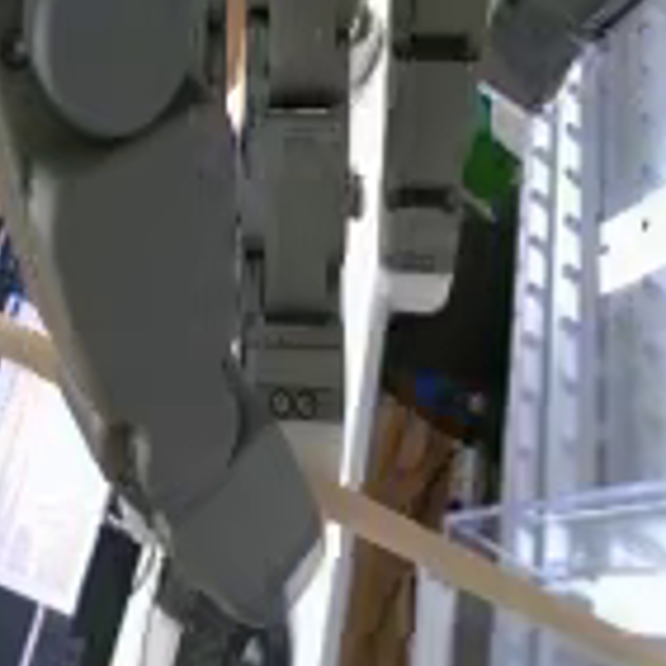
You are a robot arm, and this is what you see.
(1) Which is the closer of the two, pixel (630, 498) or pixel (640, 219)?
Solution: Pixel (630, 498).
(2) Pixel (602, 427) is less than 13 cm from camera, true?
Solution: no
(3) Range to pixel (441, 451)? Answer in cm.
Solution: The depth is 168.4 cm.
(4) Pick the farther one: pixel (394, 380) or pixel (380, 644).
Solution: Pixel (380, 644) is the farther one.
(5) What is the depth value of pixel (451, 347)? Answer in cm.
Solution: Approximately 102.1 cm.
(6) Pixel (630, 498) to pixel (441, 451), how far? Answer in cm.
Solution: roughly 147.8 cm
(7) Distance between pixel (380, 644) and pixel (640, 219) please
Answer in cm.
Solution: Just about 151.4 cm.
